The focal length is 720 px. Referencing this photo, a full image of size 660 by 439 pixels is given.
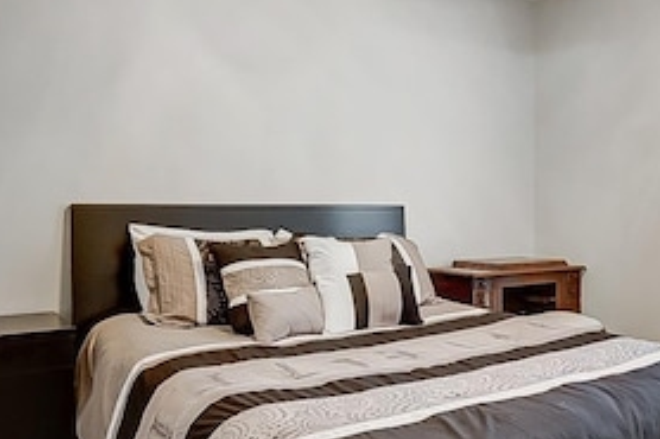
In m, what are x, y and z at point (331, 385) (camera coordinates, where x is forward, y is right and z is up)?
(2.13, 0.02, -0.48)

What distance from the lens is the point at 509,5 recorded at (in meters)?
4.87

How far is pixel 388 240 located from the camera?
354 centimetres

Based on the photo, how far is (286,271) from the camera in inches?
124

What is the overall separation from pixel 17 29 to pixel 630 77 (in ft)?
10.6

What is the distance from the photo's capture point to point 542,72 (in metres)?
4.89

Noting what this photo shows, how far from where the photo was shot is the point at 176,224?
371 centimetres

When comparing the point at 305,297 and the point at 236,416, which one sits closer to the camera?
the point at 236,416

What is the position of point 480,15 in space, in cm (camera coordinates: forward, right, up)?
(475, 103, 138)

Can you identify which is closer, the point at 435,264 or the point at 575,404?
the point at 575,404

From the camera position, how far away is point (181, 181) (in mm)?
3815

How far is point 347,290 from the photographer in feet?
10.1

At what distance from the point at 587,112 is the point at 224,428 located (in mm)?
3491

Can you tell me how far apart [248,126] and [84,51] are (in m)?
0.82

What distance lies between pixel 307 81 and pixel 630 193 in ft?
6.73

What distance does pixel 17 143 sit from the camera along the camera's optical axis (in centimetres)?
349

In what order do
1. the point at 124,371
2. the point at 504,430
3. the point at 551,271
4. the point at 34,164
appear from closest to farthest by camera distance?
the point at 504,430 → the point at 124,371 → the point at 34,164 → the point at 551,271

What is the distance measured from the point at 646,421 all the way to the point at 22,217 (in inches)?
110

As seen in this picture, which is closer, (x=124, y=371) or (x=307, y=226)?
(x=124, y=371)

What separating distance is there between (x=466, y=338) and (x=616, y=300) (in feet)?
6.74

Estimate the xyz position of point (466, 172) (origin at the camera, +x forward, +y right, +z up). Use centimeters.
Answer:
(471, 92, 32)

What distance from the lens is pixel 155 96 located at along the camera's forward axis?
12.3 ft

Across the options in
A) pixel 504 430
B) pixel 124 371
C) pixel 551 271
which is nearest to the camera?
pixel 504 430
